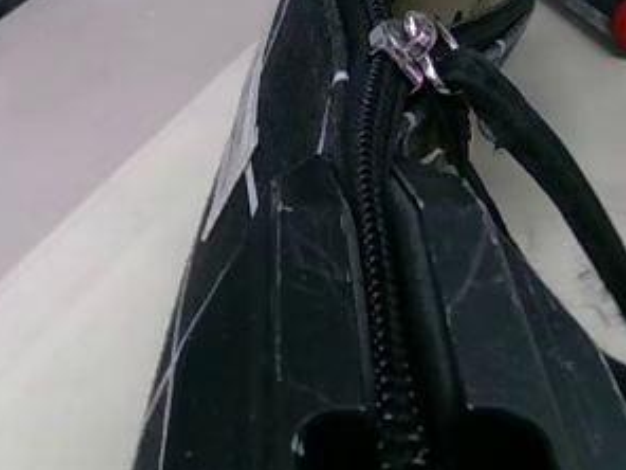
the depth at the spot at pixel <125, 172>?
33.1 centimetres or so.

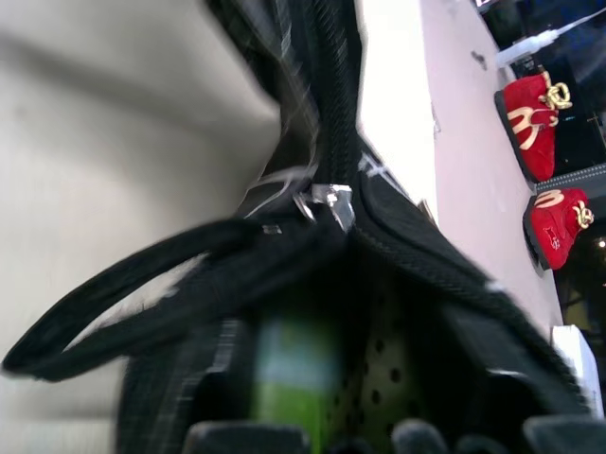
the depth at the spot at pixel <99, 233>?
12.6 centimetres or so.

